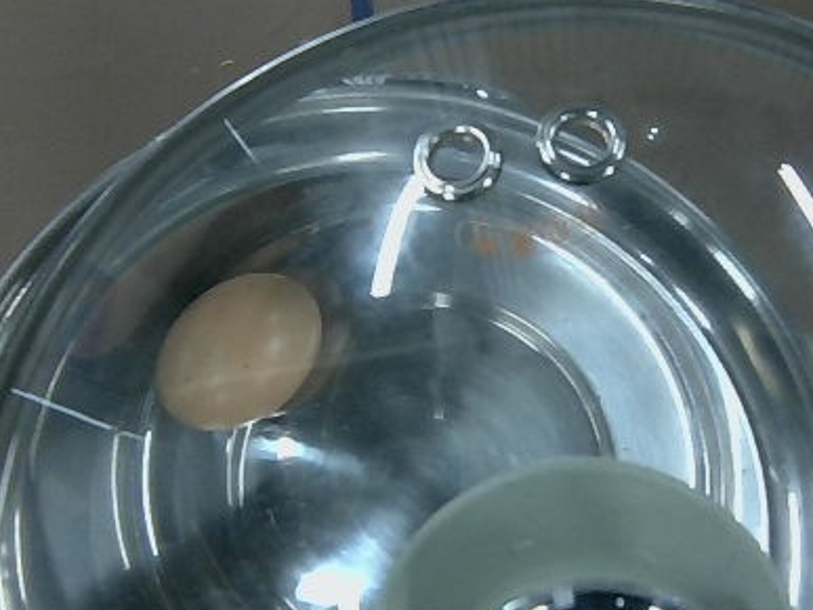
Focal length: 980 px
### In this image, is the tan oval egg at x=240, y=350 narrower than 67 mm?
Yep

